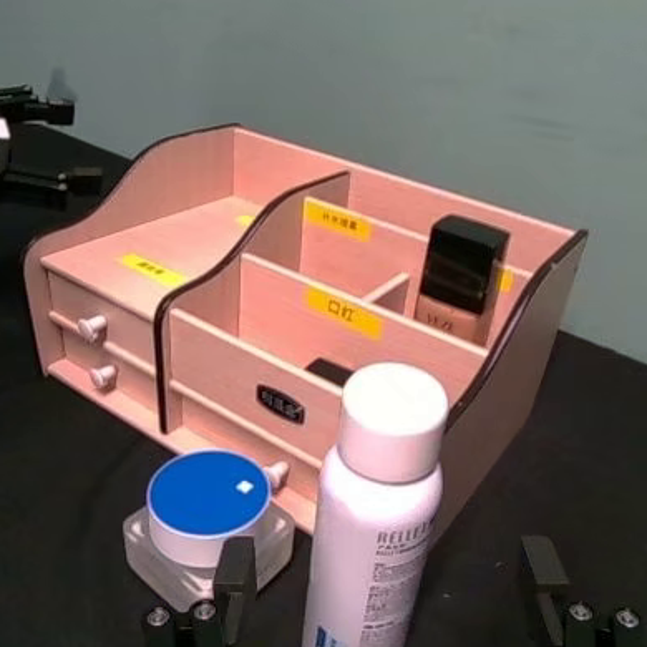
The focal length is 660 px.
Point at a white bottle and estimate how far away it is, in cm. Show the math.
Position in the image: (382, 476)
Endpoints: (317, 517), (428, 539)
Apparent size = √((428 − 317)² + (539 − 517)²) = 113 px
True size ≈ 3.9 cm
Depth = focal length × true size ÷ apparent size = 660 × 3.9 ÷ 113 = 22.8 cm
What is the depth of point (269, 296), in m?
0.378
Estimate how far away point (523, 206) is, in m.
0.561
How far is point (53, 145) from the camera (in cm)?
82.9
